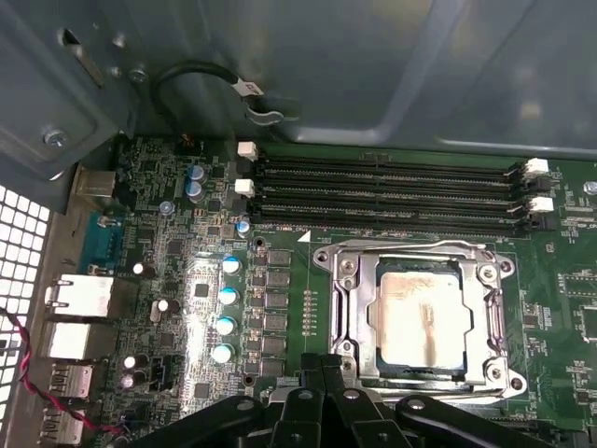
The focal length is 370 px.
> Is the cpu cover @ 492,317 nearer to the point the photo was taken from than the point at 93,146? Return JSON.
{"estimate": false}
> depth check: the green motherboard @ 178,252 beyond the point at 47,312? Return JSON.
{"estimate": true}
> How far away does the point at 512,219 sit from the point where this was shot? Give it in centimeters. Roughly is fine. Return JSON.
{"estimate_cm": 19}
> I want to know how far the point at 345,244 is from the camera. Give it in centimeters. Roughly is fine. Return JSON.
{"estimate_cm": 19}
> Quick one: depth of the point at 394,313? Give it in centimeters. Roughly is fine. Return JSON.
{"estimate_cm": 17}
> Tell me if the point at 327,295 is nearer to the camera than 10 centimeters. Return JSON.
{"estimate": false}
